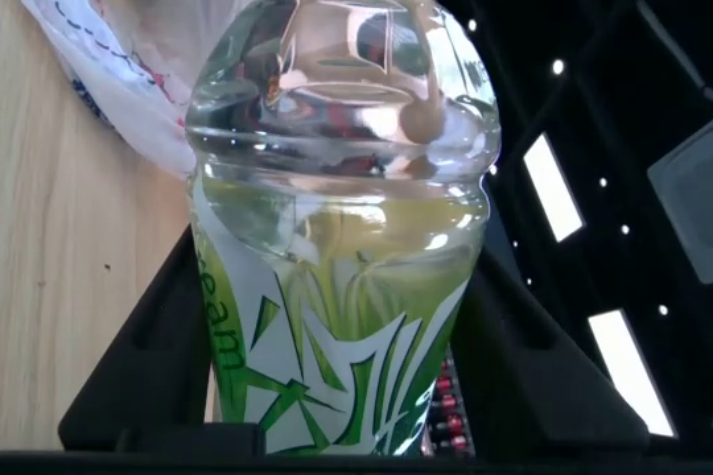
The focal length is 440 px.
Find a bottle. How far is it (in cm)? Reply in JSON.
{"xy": [343, 129], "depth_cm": 7.8}
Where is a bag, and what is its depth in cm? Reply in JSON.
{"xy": [111, 37], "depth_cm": 26.7}
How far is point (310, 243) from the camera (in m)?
0.08
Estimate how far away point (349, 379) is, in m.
0.09
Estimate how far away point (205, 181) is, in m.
0.09
